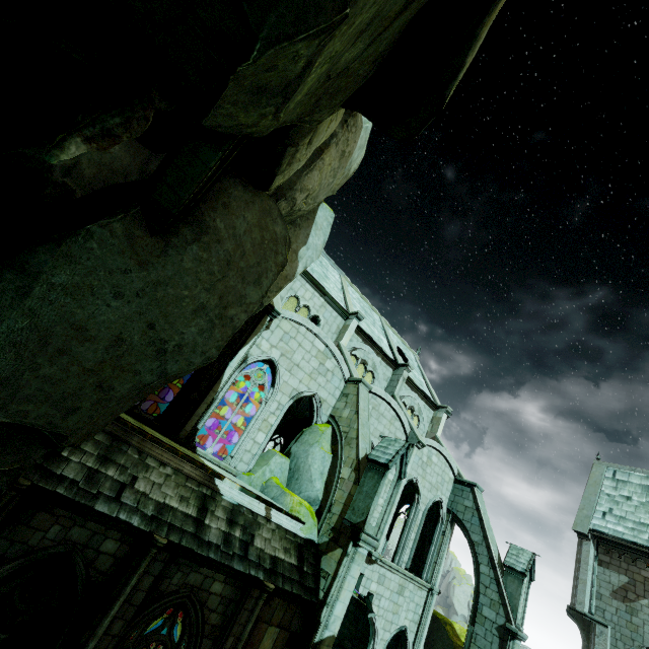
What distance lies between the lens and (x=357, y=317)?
69.7 ft

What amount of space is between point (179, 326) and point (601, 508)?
27255 mm

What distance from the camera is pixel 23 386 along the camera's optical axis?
4578 mm

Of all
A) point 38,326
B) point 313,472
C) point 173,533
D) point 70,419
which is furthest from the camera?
point 313,472

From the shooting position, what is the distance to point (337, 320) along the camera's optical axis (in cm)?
2134

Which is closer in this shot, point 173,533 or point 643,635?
point 173,533

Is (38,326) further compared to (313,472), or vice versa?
(313,472)

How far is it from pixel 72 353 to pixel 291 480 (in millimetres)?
10926

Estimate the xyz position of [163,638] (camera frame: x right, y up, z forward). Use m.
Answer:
(-3.86, -7.54, 7.80)

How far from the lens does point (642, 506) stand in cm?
1958

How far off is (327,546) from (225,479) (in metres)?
4.45

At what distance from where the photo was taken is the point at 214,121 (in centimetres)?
346

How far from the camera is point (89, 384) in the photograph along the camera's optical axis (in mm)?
5449

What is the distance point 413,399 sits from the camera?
2525 centimetres

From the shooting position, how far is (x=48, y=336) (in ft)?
15.1

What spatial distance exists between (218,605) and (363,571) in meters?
10.2

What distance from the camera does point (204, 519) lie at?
29.5 ft

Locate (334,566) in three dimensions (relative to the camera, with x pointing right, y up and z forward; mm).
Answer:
(316, -7925, 10633)

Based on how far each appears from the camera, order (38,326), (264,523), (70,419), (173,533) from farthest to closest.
(264,523) → (173,533) → (70,419) → (38,326)

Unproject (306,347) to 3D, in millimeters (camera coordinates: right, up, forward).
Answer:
(-858, -1103, 15688)

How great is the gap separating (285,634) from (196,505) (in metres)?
4.79

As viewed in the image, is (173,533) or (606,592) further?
(606,592)

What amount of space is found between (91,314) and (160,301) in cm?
103
